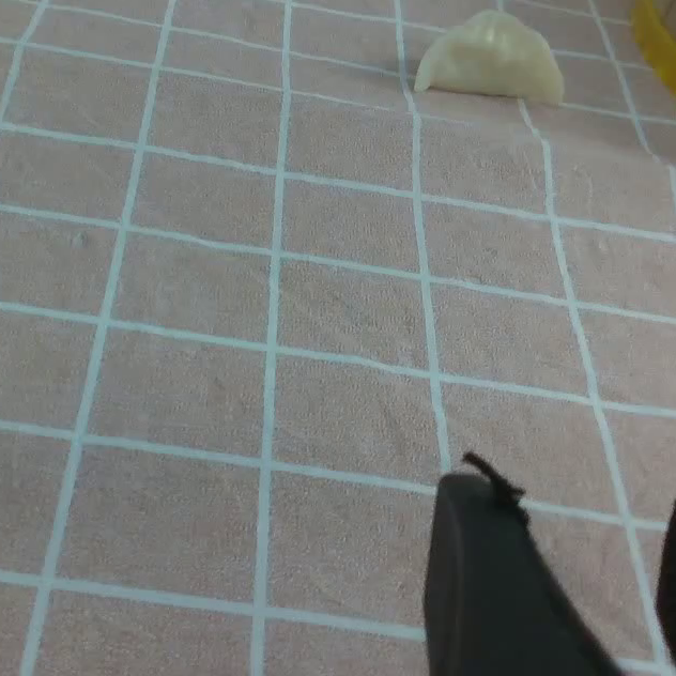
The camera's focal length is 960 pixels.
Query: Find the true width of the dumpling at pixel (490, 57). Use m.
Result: Maybe 0.032 meters.
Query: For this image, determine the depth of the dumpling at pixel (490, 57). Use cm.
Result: Depth: 38.4 centimeters.
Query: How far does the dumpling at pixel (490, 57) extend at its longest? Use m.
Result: Roughly 0.049 meters.
